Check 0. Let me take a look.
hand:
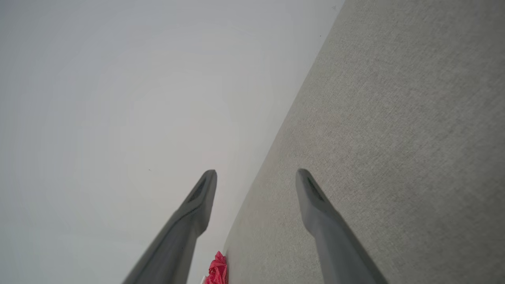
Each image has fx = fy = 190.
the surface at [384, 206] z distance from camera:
0.153 m.
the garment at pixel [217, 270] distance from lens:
0.506 m.
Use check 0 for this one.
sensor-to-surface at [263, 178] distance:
0.434 m.
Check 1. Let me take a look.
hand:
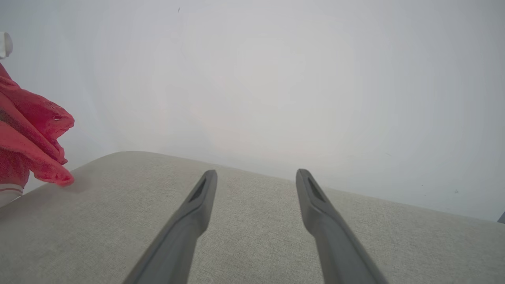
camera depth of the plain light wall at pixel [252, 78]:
0.466 m.
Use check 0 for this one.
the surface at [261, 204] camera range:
0.396 m.
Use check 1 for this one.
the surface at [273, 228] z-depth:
0.274 m.
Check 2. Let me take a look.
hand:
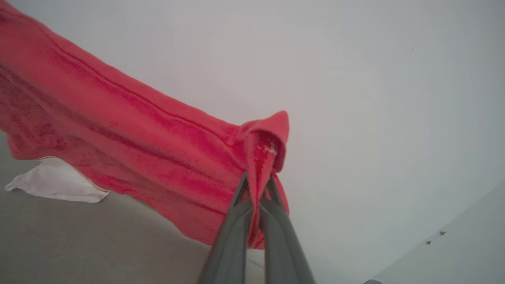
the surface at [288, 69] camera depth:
0.288 m.
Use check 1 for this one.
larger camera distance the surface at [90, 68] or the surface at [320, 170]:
The surface at [90, 68].
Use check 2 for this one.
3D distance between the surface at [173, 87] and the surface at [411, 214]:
0.478 m.
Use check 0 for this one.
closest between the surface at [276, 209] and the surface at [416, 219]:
The surface at [416, 219].
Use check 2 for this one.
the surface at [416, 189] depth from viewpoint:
0.326 m.
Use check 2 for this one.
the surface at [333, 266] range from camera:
0.434 m.
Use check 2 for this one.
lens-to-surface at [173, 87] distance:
0.332 m.
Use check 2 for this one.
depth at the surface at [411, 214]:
0.347 m.
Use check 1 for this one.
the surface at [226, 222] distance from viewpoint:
0.286 m.
